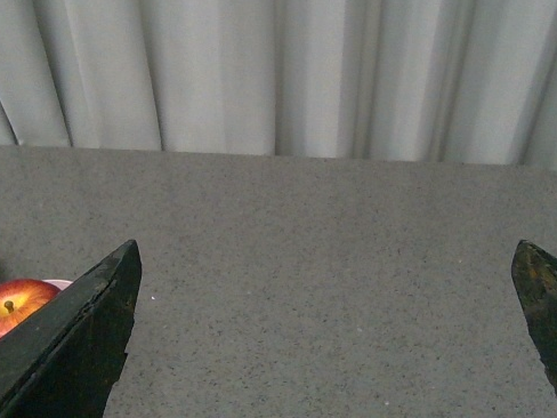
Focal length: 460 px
| lateral correction for the apple at pixel (9, 303) | 20.4cm left |
| approach-axis distance from the fingertips to the apple at pixel (9, 303) | 14.9cm |
| EE-frame vertical error the apple at pixel (9, 303) | 18.9cm down |
